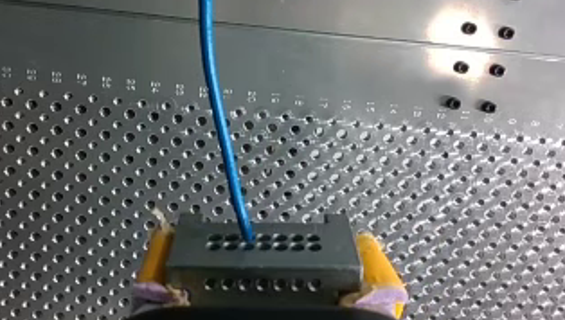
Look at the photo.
estimated 3D distance, the surface at (x=261, y=56) to the surface at (x=107, y=162) = 16.0 cm.
the surface at (x=107, y=162) depth from viewpoint = 45.8 cm.
the surface at (x=315, y=193) z-depth = 47.7 cm.
the surface at (x=261, y=56) depth (from camera) = 43.9 cm.
